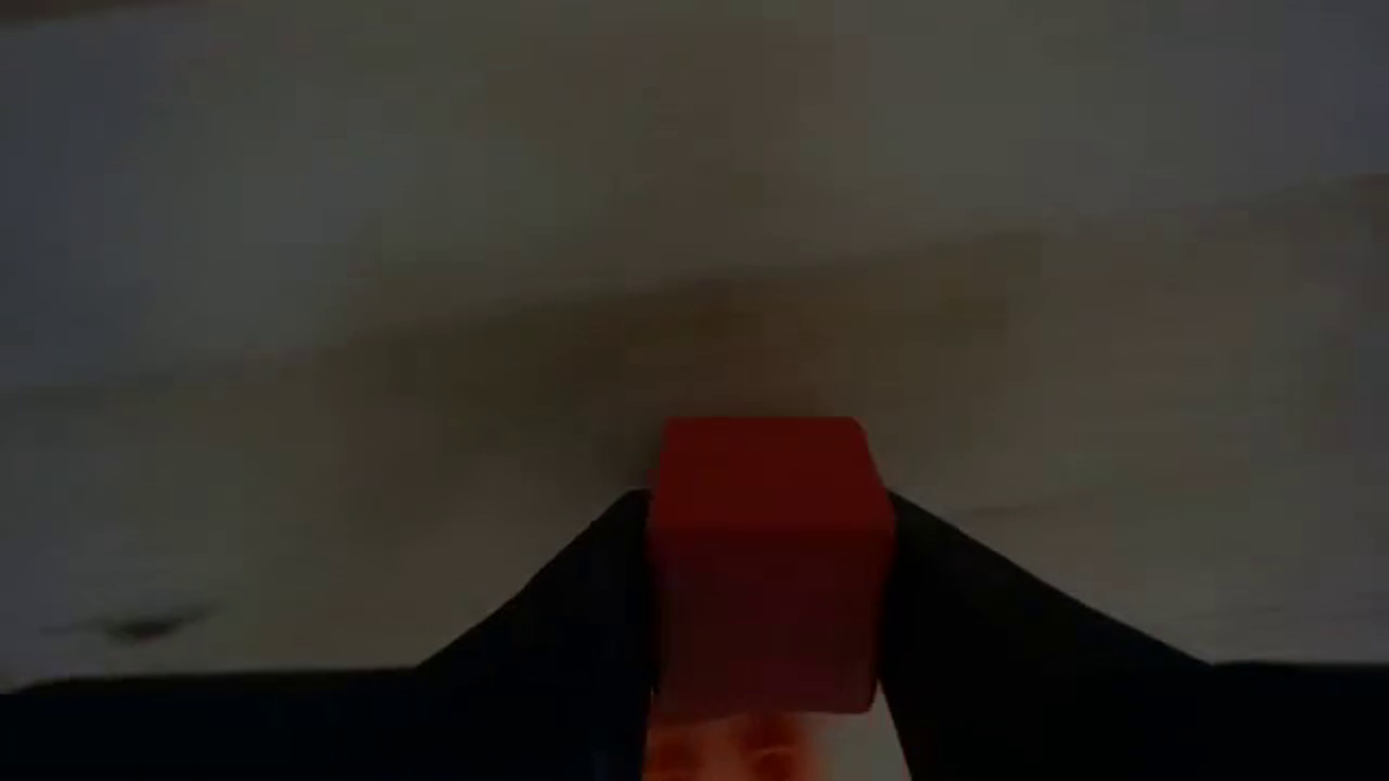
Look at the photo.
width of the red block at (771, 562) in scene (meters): 0.03
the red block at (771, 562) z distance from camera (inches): 3
